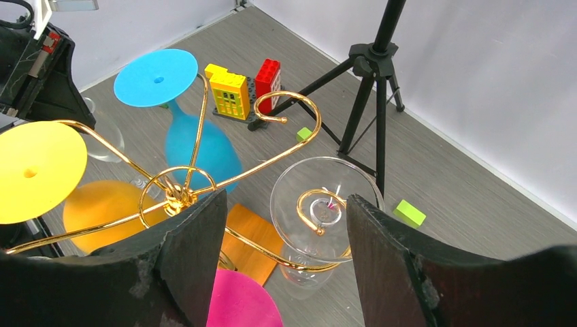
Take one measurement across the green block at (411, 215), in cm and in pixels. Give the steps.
Actual size: about 5.0 cm
Edges: (398, 205), (421, 223)
Size in the image = sqrt((421 - 398)^2 + (223 - 205)^2) = 29 px
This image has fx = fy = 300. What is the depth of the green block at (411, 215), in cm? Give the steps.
Depth = focal length * actual size / size in the image = 300 * 5.0 / 29 = 51.7 cm
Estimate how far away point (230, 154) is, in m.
0.361
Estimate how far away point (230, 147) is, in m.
0.363
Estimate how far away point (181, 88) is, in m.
0.250
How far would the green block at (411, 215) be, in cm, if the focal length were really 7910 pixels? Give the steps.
Depth = focal length * actual size / size in the image = 7910 * 5.0 / 29 = 1363.8 cm
